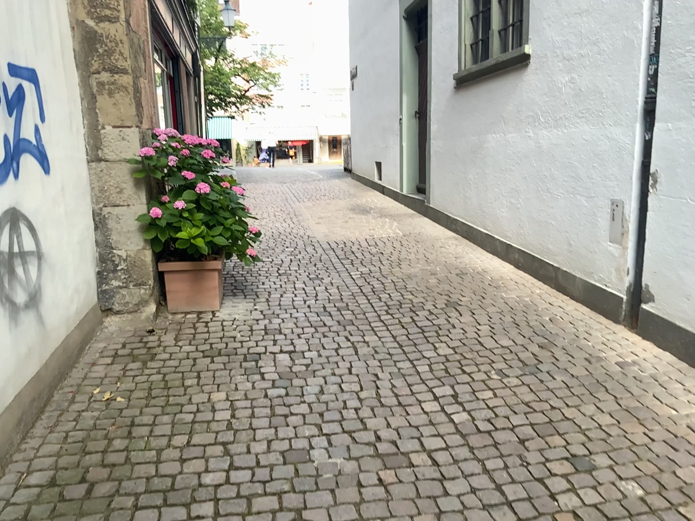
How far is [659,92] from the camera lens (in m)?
3.33

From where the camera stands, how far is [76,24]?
358 cm

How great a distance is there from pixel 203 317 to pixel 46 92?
182 centimetres

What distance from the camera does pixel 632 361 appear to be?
327 centimetres

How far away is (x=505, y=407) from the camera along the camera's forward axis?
9.43 ft

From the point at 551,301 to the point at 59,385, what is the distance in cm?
338

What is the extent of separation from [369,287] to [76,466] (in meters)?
2.89

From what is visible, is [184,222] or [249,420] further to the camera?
[184,222]

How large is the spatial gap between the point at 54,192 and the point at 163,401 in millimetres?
1281

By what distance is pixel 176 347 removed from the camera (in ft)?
12.0

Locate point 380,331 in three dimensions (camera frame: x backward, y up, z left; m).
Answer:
(-3.93, -0.48, -0.26)

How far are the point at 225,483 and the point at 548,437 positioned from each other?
1424mm

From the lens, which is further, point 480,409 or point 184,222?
point 184,222

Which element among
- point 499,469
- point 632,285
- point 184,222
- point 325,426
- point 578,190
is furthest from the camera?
point 578,190

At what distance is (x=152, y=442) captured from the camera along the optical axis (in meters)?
2.59

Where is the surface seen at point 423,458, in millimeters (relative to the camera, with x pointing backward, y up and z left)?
(-2482, -849, -351)

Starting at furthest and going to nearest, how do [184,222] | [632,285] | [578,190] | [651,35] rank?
[578,190]
[184,222]
[632,285]
[651,35]

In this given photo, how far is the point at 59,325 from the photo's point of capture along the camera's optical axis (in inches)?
124

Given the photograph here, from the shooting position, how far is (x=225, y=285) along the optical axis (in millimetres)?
4957

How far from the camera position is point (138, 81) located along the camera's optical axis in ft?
12.7

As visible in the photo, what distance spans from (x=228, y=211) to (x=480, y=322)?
1970mm

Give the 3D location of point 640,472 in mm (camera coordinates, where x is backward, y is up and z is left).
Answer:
(-2311, -845, -1194)

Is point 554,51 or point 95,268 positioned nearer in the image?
point 95,268
